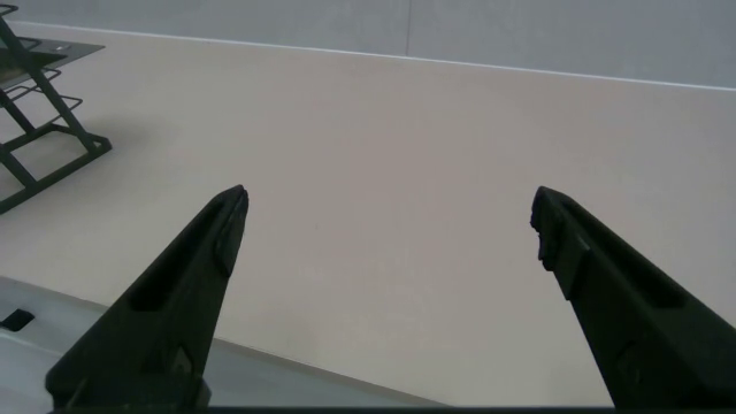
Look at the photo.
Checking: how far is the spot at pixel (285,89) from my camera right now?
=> About 62.5 cm.
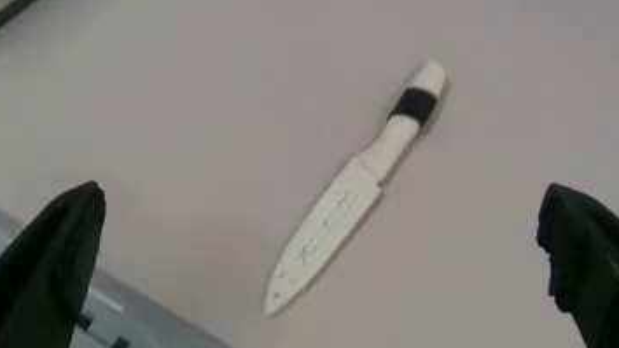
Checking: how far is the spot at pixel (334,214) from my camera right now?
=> About 34.5 cm.
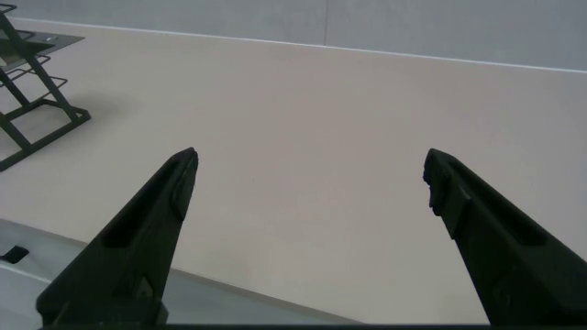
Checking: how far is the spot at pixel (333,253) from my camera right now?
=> About 30.9 cm.
